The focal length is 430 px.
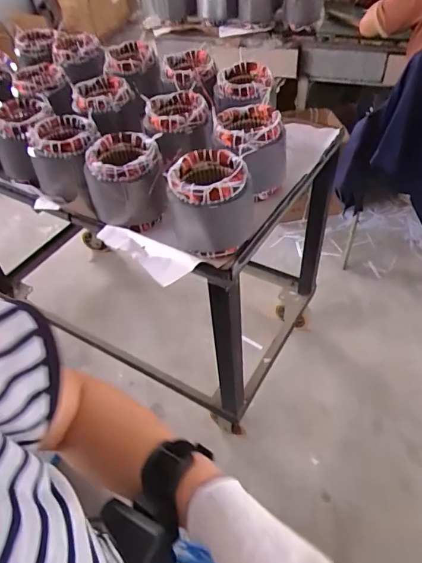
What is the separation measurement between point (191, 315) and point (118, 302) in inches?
16.70

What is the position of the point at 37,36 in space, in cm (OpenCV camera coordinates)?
(-53.0, -75.0, 131.4)

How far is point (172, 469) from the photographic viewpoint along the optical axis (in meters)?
0.33

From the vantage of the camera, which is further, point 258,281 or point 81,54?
point 258,281

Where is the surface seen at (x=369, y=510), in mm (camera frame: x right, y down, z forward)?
(476, 686, 1285)

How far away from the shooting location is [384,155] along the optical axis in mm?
1607

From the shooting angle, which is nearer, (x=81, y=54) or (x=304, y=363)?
(x=81, y=54)

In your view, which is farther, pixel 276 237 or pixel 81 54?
pixel 276 237

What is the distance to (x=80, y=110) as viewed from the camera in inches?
40.25

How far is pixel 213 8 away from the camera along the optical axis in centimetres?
192.3

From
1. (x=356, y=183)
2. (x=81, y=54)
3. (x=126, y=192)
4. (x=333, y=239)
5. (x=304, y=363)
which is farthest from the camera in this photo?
(x=333, y=239)

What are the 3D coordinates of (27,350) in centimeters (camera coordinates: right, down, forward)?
(-12.8, 4.9, 30.1)

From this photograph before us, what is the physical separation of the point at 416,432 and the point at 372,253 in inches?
35.94

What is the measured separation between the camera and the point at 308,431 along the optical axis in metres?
1.45

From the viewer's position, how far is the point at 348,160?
1750mm

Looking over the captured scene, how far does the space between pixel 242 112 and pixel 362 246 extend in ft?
4.38

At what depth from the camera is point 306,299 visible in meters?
1.61

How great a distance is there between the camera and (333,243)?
207.2cm

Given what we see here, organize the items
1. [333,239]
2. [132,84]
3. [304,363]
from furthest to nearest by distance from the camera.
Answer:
[333,239]
[304,363]
[132,84]

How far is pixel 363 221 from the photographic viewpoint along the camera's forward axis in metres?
2.23

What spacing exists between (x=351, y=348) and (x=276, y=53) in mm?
1387

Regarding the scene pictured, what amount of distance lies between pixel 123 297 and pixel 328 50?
148.2 cm

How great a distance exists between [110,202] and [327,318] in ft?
3.80
